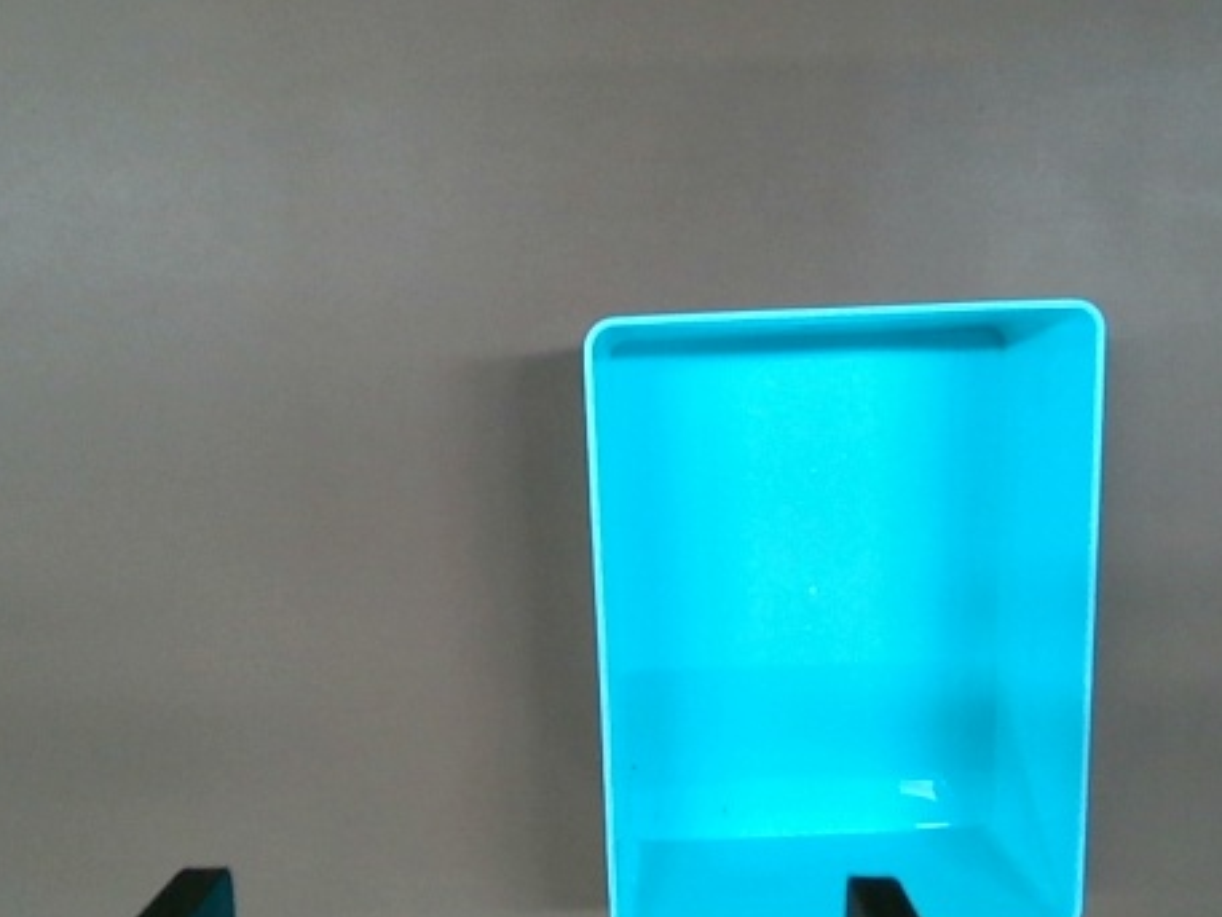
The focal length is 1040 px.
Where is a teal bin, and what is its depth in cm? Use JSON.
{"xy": [840, 323], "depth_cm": 50.2}
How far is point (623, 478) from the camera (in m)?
0.589
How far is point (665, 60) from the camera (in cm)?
54.7
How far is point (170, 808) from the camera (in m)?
0.624
